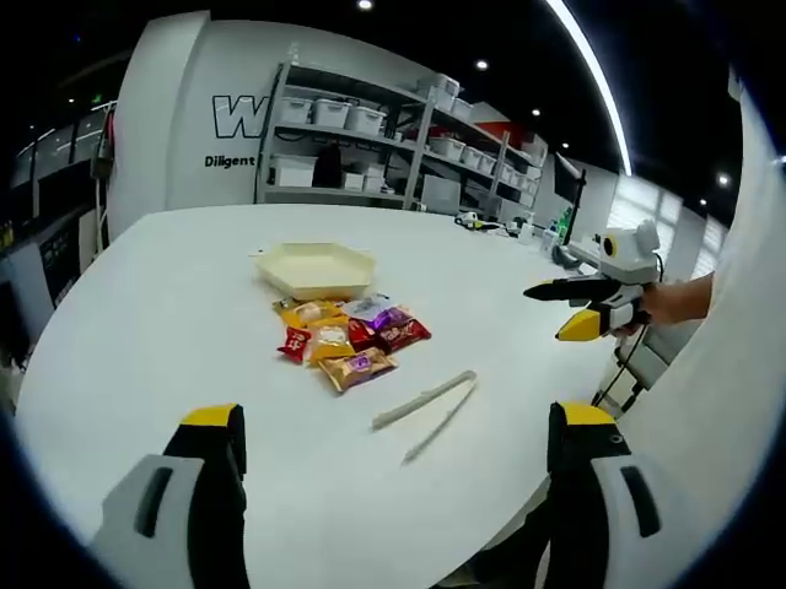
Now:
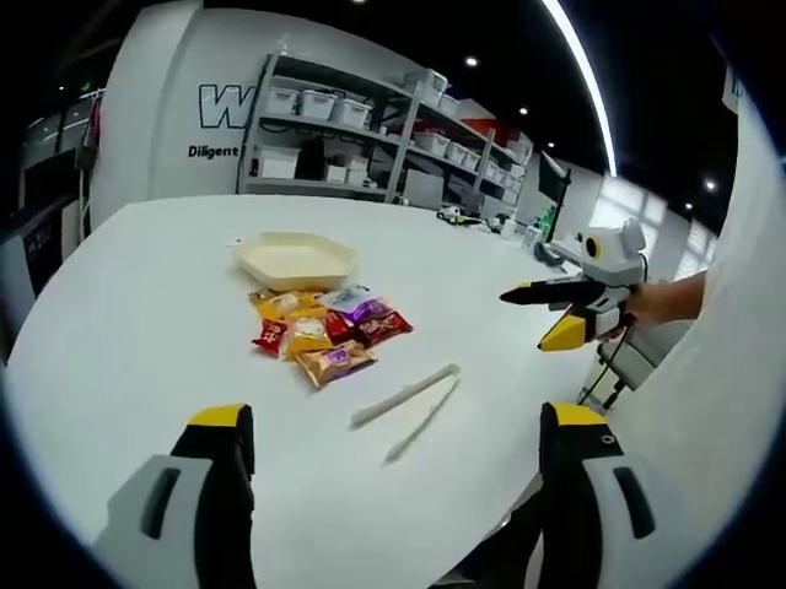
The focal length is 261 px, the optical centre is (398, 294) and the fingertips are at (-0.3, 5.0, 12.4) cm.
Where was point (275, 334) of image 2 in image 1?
[299, 342]
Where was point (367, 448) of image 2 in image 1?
[386, 450]
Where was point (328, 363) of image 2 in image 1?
[350, 369]
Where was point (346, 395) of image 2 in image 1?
[367, 400]
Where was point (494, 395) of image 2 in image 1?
[508, 400]
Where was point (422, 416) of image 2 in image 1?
[439, 420]
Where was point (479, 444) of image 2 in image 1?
[493, 447]
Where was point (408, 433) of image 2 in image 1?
[425, 436]
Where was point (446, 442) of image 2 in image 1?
[461, 444]
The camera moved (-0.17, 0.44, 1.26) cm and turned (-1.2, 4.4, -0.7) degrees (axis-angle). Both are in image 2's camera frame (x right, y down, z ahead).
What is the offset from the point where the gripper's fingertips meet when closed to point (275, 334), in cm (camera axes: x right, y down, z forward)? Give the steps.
Match in image 1: (299, 342)
Lens distortion: small
Corrected for the turn = (299, 342) rotated by (1.2, -4.4, 0.7) degrees = (275, 336)
Parallax in y = 336 - 334 = 2 px, too small to triangulate
Estimated depth ≈ 25.5 cm
Right of the camera ≈ -13.1 cm
Down from the camera ≈ 4.3 cm
From the fingertips = (right, down, depth) - fingertips = (-13.1, 4.3, 25.5) - (-0.3, 5.0, 12.4) = (-12.8, -0.7, 13.1) cm
Between the fingers? no
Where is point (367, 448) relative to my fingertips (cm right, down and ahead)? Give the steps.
Match in image 1: (386, 450)
Lens distortion: too large to triangulate
Estimated depth ≈ 18.5 cm
Right of the camera ≈ -2.5 cm
Down from the camera ≈ 12.6 cm
From the fingertips = (right, down, depth) - fingertips = (-2.5, 12.6, 18.5) - (-0.3, 5.0, 12.4) = (-2.2, 7.6, 6.1) cm
Between the fingers? no
